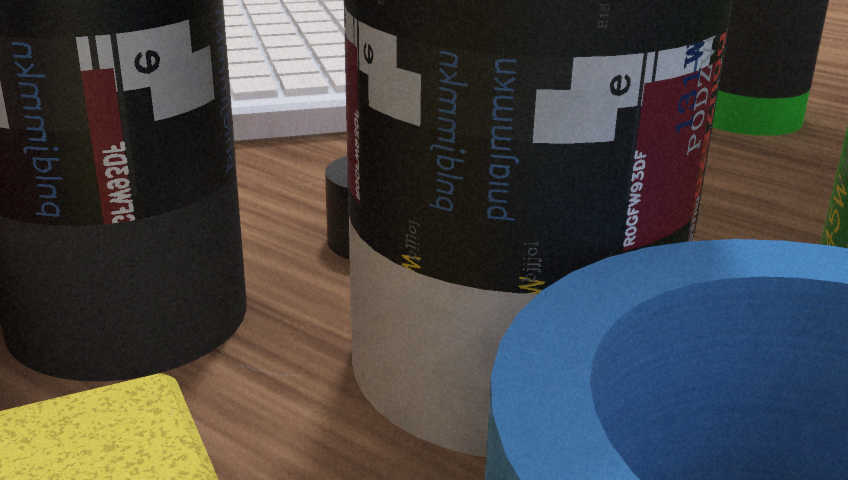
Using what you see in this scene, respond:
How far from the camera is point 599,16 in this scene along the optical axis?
15.7 centimetres

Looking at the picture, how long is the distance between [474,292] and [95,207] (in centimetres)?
8.2

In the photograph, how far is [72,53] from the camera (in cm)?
18.6

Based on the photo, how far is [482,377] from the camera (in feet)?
0.626

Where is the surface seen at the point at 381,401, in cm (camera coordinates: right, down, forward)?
(-0.9, 3.5, 21.0)

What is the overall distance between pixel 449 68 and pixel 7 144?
9.5 cm

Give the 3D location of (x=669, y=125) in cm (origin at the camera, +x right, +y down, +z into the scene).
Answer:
(4.4, -2.1, 17.3)

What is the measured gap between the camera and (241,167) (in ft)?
1.092

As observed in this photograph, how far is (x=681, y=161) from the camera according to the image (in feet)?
0.589

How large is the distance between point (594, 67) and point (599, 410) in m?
0.058

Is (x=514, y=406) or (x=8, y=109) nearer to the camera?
(x=514, y=406)

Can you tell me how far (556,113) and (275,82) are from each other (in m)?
0.226

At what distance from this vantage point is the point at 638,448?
7.12 inches

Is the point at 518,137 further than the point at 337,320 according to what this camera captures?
No

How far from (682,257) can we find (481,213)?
0.125ft

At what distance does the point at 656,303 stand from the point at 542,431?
4.4cm

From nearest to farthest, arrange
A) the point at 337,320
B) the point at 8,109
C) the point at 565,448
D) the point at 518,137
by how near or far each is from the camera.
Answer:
the point at 565,448 → the point at 518,137 → the point at 8,109 → the point at 337,320

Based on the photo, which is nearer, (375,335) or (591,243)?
(591,243)

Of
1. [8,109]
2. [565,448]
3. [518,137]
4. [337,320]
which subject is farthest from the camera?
[337,320]

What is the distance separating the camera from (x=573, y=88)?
0.162m

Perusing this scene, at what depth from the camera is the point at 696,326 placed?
0.173 meters

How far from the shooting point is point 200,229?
0.714ft

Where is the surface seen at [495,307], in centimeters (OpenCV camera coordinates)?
(1.4, 1.3, 18.3)
